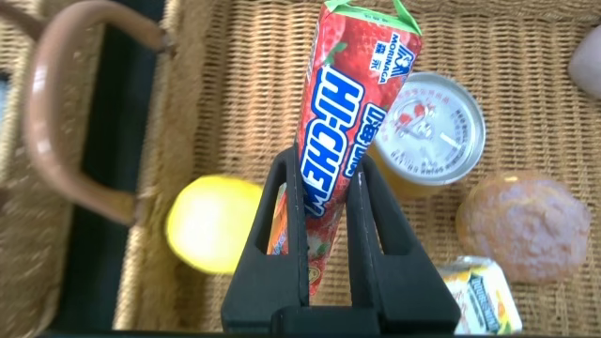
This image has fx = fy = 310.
pixel (528, 138) distance from the Hi-Chew candy pack located at (334, 141) (millimetres)	241
the Hi-Chew candy pack located at (334, 141) depth estimate (millimetres)	99
depth at pixel (162, 296) (millimetres)	193
